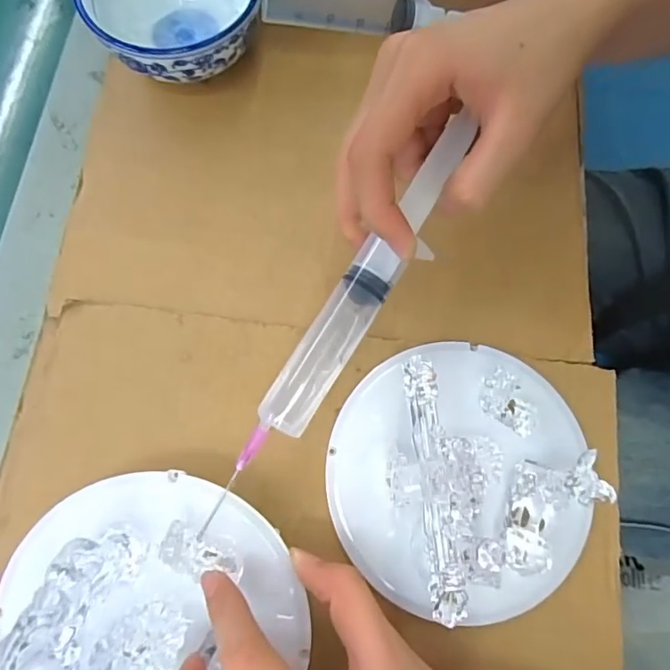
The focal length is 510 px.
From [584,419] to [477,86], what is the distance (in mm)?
186

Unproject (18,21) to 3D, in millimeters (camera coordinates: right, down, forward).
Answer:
(-1040, -1031, 1670)

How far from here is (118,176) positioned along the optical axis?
29.9 centimetres

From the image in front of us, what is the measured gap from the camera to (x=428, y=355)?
268mm

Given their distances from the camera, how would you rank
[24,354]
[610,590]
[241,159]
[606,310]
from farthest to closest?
[606,310] → [241,159] → [24,354] → [610,590]

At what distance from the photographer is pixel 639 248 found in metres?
0.44

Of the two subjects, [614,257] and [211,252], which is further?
[614,257]

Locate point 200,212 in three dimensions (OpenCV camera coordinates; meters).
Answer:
(-0.079, -0.072, 0.299)

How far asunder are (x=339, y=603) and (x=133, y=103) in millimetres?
298

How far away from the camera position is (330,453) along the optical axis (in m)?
0.26

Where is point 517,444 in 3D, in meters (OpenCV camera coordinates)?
(0.091, 0.054, 0.255)

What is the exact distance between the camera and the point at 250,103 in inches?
12.59

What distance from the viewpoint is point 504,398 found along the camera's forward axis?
26.1 centimetres

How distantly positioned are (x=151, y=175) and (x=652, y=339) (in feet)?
1.41

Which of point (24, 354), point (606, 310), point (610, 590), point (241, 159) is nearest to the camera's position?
point (610, 590)

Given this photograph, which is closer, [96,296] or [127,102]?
[96,296]

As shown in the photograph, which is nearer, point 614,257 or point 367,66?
point 367,66

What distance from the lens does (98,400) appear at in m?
0.26

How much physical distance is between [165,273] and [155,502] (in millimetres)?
124

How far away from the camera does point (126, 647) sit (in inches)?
8.10

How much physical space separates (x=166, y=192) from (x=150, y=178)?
0.043 feet

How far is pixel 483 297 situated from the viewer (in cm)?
29.1

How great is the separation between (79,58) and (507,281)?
30.2 cm
